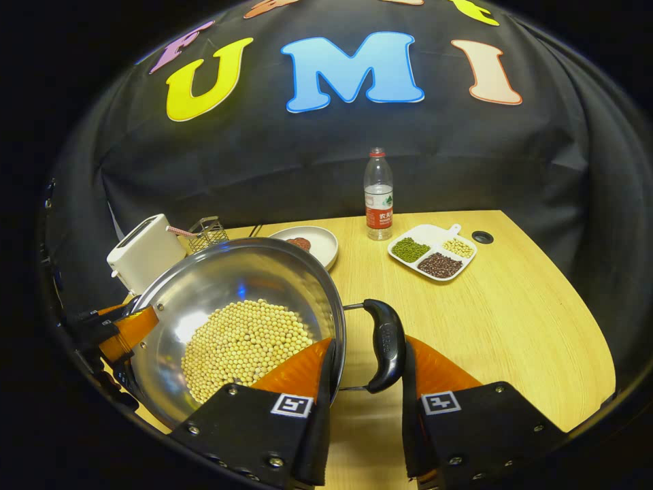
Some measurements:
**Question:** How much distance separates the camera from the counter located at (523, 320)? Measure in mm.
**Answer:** ~216 mm

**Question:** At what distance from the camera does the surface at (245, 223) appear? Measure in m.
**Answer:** ~0.670 m

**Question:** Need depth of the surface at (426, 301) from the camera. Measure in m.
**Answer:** ~0.313 m

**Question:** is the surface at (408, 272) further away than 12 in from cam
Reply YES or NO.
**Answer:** YES

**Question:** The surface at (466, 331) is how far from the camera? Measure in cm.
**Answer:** ~24.2 cm

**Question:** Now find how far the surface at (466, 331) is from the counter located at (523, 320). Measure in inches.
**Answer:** ~4.3 in

